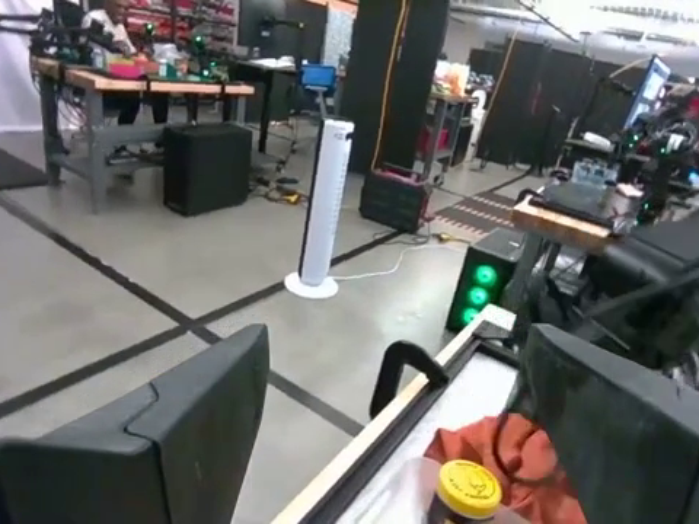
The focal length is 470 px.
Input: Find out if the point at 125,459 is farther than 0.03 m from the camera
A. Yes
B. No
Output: A.
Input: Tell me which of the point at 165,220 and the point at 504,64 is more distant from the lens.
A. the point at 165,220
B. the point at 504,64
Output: B.
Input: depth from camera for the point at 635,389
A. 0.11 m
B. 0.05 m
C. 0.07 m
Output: C.
